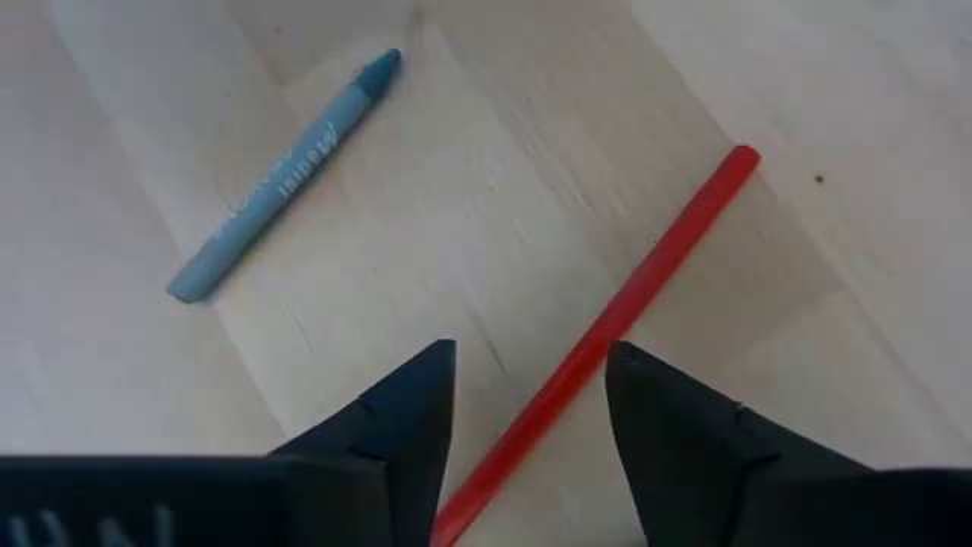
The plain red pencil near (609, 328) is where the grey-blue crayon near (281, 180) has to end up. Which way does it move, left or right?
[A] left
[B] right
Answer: B
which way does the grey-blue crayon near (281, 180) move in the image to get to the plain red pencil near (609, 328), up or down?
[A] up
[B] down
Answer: B
